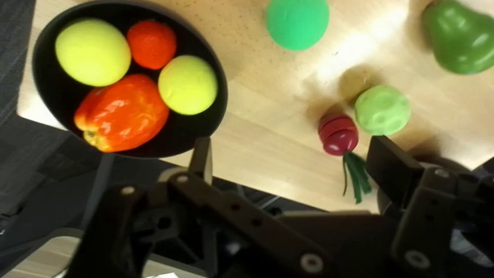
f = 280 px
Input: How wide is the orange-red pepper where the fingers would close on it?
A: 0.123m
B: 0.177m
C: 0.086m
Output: C
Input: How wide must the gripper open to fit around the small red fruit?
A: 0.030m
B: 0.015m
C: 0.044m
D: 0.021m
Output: C
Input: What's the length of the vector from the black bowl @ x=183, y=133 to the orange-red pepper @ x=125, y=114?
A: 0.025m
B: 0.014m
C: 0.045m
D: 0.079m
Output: D
